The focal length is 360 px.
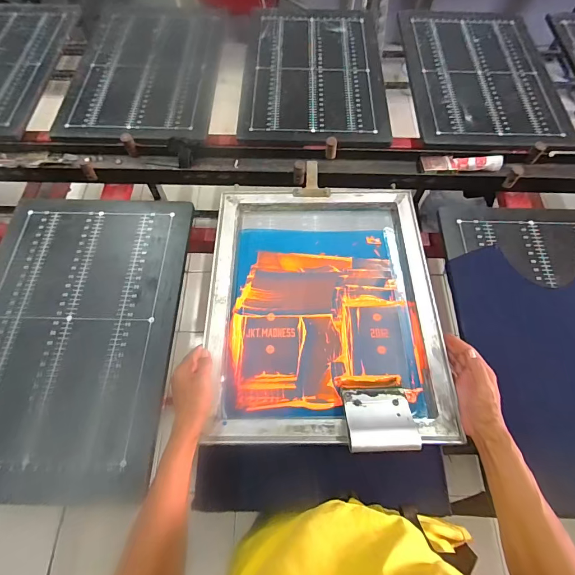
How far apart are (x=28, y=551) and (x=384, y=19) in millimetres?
2532

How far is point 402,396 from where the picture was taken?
568 millimetres

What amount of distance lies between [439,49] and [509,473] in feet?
3.587

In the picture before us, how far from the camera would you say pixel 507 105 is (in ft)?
3.097

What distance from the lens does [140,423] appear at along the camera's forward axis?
0.608 m

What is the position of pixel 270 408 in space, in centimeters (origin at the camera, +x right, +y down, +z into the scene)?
(-2.8, 19.9, 59.0)

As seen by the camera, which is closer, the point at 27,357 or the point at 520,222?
the point at 27,357

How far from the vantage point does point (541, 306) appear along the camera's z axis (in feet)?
2.441

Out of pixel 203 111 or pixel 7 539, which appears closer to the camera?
pixel 203 111

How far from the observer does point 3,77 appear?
988 millimetres

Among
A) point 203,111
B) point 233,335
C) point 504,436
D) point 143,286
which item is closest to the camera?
point 504,436

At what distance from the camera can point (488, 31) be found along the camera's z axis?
107.4 cm

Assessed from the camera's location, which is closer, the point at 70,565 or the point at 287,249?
the point at 287,249

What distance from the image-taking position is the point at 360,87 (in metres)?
0.972

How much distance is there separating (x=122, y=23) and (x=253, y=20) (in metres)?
0.397

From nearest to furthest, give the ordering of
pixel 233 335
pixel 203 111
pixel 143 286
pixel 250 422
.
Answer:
pixel 250 422, pixel 233 335, pixel 143 286, pixel 203 111

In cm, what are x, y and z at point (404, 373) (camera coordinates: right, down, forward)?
(19.9, 14.7, 61.1)

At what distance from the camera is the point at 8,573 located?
1.129 metres

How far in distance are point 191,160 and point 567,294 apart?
33.43 inches

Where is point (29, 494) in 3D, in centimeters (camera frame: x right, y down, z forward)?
(-39.8, 31.9, 55.4)

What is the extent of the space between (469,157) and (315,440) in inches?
27.85

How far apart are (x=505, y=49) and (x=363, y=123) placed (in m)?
0.530

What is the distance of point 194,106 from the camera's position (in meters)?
0.951
